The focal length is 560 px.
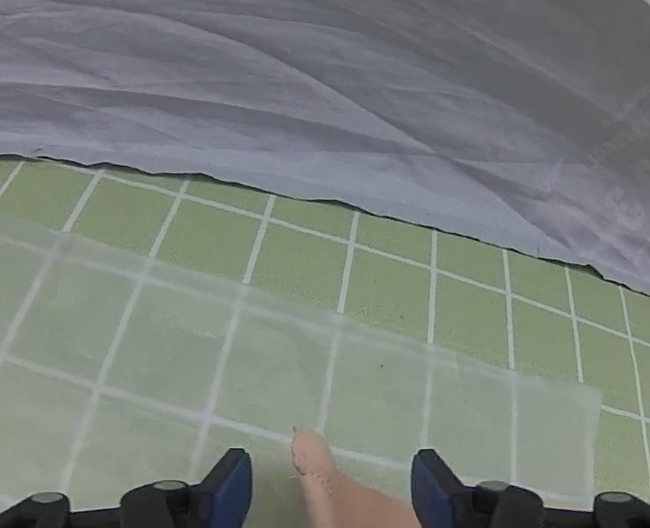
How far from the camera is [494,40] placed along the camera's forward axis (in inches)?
9.07

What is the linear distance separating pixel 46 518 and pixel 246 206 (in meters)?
0.176

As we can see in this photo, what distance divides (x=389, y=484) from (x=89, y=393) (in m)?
0.107

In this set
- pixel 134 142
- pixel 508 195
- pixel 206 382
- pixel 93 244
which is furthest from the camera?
pixel 508 195

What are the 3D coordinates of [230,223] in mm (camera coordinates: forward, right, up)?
(233, -39, 17)

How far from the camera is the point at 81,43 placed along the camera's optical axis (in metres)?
0.222

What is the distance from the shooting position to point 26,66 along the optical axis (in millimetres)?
221

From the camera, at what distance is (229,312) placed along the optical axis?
0.206 metres

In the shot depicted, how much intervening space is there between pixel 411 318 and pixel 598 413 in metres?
0.094

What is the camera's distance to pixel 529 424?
208 mm

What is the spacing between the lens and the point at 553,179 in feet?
0.913

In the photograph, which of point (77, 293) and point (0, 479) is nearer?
point (0, 479)

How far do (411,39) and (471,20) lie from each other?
0.028 meters

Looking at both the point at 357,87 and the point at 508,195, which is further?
the point at 508,195

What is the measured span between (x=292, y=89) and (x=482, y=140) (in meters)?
0.096

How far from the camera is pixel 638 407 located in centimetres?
23.3

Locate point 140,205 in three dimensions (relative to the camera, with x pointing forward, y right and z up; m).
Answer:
(0.227, -0.078, 0.026)

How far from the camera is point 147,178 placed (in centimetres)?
23.8

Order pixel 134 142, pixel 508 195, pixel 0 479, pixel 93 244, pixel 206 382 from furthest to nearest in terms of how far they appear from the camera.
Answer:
pixel 508 195, pixel 134 142, pixel 93 244, pixel 206 382, pixel 0 479

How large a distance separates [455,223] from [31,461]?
21.3 centimetres

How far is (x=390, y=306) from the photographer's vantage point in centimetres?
22.8

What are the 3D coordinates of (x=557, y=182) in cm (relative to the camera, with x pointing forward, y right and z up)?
(27.9, 12.3, 4.6)

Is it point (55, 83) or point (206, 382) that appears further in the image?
point (55, 83)
